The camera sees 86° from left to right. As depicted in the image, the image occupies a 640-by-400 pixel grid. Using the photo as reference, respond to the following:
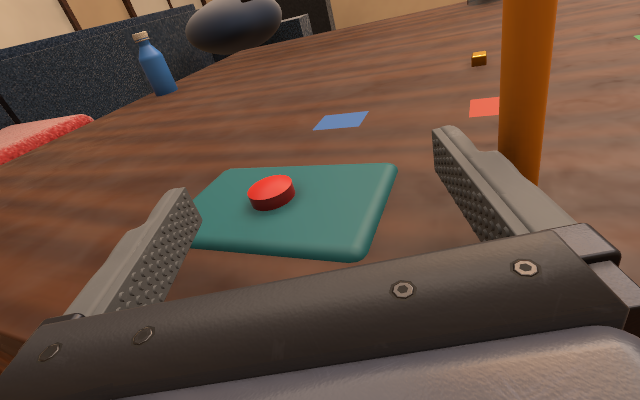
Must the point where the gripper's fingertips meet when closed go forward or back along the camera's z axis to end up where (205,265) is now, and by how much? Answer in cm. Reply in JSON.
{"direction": "forward", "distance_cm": 2.4}

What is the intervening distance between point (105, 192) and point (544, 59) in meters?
0.327

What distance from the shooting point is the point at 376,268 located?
2.62 inches

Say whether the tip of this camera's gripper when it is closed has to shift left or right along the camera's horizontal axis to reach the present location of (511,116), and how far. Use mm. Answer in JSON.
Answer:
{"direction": "right", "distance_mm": 78}

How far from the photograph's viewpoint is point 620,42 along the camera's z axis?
304mm

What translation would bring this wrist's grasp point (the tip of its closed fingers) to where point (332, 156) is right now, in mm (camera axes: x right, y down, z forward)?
(14, -22, 96)

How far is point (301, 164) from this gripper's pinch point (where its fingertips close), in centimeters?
10.0

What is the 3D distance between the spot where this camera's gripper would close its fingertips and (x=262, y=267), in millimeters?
50

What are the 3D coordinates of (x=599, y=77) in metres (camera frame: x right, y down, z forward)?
(0.207, -0.091, 0.254)

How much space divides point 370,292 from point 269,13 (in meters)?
1.872

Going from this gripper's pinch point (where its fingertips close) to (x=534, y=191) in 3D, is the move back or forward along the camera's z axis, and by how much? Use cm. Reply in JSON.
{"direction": "back", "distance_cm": 6.2}

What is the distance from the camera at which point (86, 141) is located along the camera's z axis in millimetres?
490

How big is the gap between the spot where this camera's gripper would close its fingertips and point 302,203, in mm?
44

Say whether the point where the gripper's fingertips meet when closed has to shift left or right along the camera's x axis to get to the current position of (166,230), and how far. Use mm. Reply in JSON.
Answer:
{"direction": "left", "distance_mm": 55}

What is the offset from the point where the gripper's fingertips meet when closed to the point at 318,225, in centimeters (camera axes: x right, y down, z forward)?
(0.4, 2.3, 2.0)

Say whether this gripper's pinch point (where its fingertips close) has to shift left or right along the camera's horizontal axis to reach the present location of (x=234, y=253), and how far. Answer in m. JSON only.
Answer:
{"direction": "left", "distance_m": 0.040}

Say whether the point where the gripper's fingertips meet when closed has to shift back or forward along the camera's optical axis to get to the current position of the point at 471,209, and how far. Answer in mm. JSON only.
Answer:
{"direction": "back", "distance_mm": 43}

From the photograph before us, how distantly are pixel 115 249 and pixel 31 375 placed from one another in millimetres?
63

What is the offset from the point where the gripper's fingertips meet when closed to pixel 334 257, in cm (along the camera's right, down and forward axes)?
(1.2, 3.6, 0.2)

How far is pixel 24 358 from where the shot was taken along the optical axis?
0.228 ft
